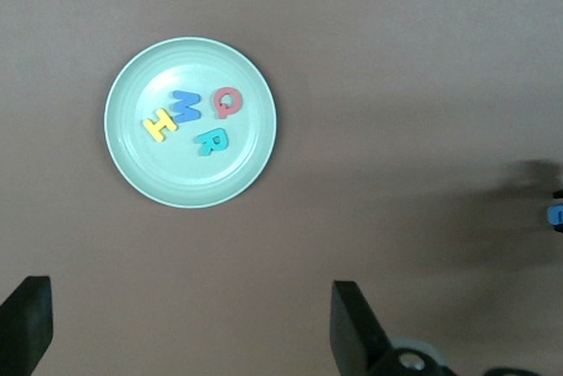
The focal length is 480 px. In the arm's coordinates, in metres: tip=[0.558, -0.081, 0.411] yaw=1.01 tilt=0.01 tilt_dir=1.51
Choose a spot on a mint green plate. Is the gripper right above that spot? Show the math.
Mint green plate: at (206, 161)
Going straight down, the gripper lands at: (212, 147)
Gap right in the picture ≈ -0.008 m
Gap up in the picture ≈ -0.017 m
Picture right, in the arm's axes = (cos(yaw), sin(yaw)) = (cos(1.01), sin(1.01)) = (0.532, 0.847)
Picture up, in the arm's axes = (-sin(yaw), cos(yaw)) = (-0.847, 0.532)
Move = gap right × picture right + gap up × picture up = -0.008 × (0.532, 0.847) + (-0.017) × (-0.847, 0.532) = (0.010, -0.016) m
New position = tip + move = (0.558, -0.081) + (0.010, -0.016) = (0.568, -0.097) m
Length of the move = √(0.010² + (-0.016)²) = 0.019 m
Lined up (within 0.02 m)? 0.019 < 0.02, so yes
